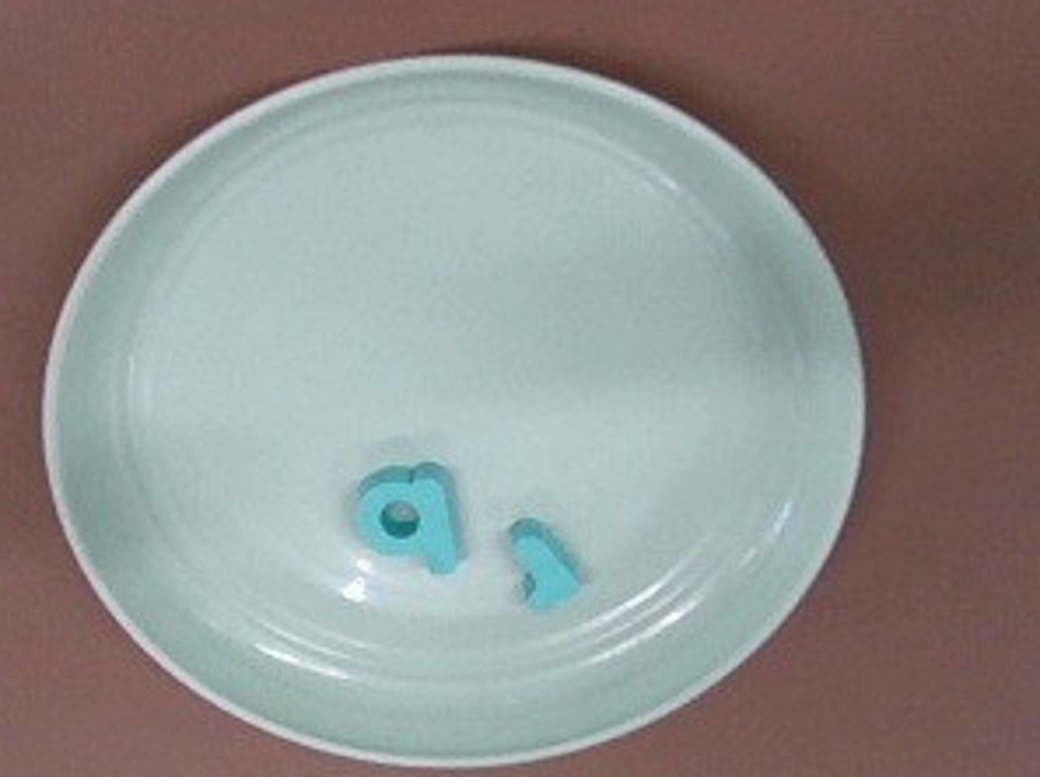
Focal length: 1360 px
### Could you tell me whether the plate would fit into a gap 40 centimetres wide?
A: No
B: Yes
B: Yes

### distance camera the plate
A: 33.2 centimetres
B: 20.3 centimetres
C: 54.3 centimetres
A: 33.2 centimetres

